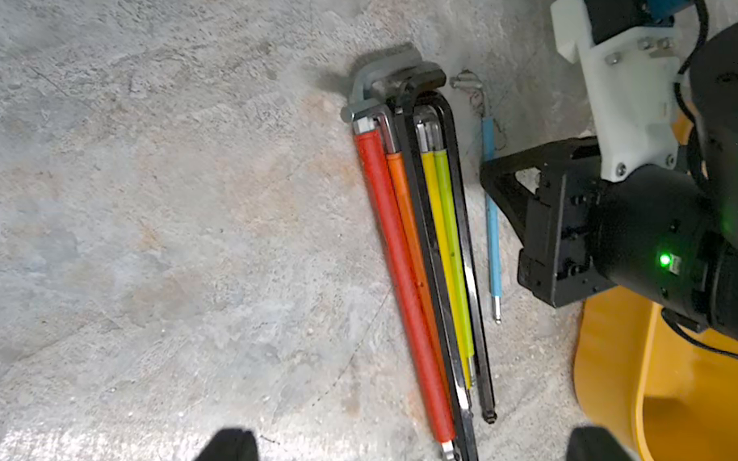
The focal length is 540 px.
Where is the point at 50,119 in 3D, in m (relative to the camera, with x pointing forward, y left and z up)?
(0.246, 0.138, 0.047)

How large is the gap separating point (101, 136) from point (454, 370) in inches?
8.78

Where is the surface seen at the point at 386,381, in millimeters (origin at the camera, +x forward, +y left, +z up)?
(336, -12, -81)

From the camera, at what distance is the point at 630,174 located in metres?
0.255

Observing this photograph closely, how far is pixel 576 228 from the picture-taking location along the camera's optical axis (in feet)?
0.861

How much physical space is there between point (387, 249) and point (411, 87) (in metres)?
0.088

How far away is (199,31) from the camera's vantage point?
10.47 inches

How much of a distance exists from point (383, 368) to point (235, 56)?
0.186m

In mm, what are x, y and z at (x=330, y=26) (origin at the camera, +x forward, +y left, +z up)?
(293, 21, 107)

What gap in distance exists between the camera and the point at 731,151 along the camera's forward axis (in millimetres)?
163

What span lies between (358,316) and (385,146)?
0.093 metres

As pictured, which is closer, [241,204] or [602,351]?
[241,204]

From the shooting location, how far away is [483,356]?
355mm

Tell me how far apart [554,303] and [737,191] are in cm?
11.1

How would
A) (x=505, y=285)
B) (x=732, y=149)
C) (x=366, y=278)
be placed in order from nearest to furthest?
(x=732, y=149), (x=366, y=278), (x=505, y=285)

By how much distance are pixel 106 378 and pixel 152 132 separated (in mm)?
107

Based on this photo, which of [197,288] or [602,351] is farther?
[602,351]

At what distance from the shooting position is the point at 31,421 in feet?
0.854

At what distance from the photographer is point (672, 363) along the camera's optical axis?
0.445 m

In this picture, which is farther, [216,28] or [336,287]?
[336,287]

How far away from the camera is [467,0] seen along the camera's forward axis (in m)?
0.330

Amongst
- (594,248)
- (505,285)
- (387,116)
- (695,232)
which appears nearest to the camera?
(695,232)

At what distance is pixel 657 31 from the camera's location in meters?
0.244
